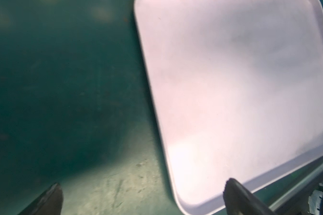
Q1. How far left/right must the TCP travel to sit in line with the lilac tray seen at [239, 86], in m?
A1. Looks like 0.146 m to the right.

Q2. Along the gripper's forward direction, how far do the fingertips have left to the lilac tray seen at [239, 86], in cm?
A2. About 15.5 cm, forward only.

